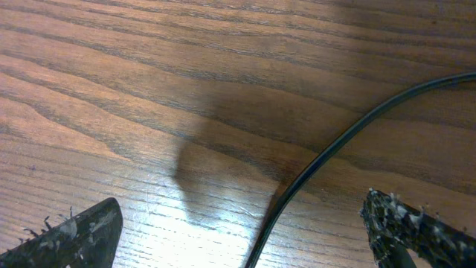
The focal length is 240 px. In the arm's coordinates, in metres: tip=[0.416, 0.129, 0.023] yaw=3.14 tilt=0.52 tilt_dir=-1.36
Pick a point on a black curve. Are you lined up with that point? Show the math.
Black curve: pixel (451, 80)
Going straight down, the gripper lands at: (243, 204)
Offset right in the picture ≈ 0.100 m
Offset up in the picture ≈ 0.061 m
Picture right, in the arm's axes = (cos(yaw), sin(yaw)) = (cos(3.14), sin(3.14)) = (-1.000, 0.002)
Picture up, in the arm's axes = (-sin(yaw), cos(yaw)) = (-0.002, -1.000)
Move = offset right × picture right + offset up × picture up = 0.100 × (-1.000, 0.002) + 0.061 × (-0.002, -1.000) = (-0.100, -0.061) m
New position = tip + move = (0.416, 0.129) + (-0.100, -0.061) = (0.316, 0.068) m
Length of the move = √((-0.100)² + (-0.061)²) = 0.117 m
Lined up (within 0.02 m)? 0.117 ≥ 0.02, so no
